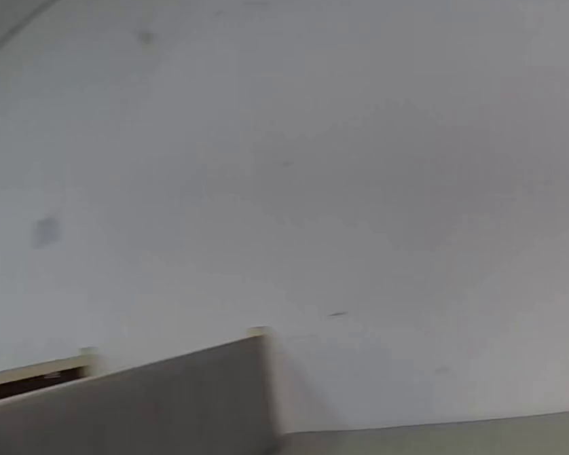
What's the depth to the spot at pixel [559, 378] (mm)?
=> It's about 963 mm away.
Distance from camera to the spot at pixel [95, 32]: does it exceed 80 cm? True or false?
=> true
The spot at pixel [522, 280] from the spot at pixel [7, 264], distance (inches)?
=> That's roughly 97.0 in.
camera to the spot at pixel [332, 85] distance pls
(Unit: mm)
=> Depth: 1378 mm.
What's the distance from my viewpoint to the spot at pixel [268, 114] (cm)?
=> Roughly 144.0 cm from the viewpoint.
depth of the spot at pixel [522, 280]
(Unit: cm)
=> That's 106.7 cm.
